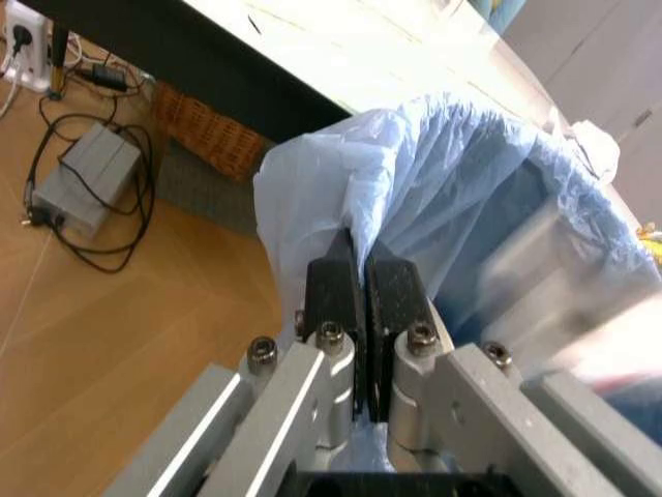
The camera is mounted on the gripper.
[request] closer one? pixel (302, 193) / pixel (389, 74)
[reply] Pixel (302, 193).
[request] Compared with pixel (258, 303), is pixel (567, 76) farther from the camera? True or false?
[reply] True.
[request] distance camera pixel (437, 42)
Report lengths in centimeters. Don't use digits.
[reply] Thirty-nine centimetres.
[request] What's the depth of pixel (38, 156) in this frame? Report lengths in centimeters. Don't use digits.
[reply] Eighty-five centimetres.
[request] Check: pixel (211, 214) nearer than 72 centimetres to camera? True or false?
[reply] False.
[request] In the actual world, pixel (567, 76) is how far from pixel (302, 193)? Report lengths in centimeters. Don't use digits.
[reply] One hundred seventy-six centimetres.
